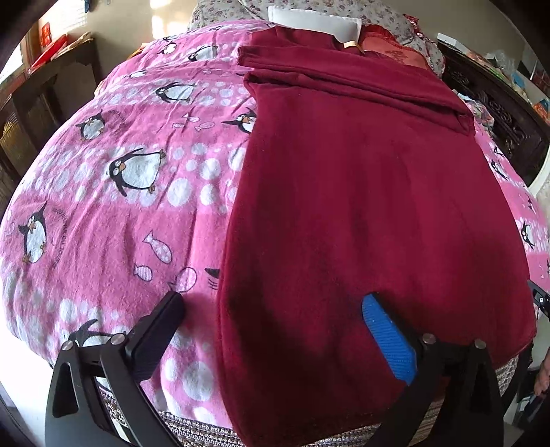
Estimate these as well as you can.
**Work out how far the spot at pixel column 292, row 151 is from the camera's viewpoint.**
About 0.147m

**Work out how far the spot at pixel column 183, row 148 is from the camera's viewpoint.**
About 0.155m

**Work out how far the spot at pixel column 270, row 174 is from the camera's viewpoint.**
About 0.134m

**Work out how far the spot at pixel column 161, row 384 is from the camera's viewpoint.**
About 0.079m

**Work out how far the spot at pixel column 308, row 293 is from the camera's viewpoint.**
About 0.103m

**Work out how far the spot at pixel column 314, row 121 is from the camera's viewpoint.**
About 0.169m

